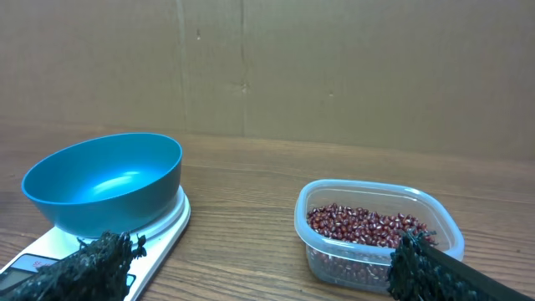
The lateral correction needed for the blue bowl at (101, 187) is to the left.
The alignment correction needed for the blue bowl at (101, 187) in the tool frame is 23.0 cm to the left and 13.4 cm down.
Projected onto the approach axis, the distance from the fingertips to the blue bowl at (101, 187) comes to 24.6 cm.
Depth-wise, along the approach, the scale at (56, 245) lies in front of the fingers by 16.0 cm.
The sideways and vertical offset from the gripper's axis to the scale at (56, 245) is 24.0 cm to the left and 15.6 cm down.
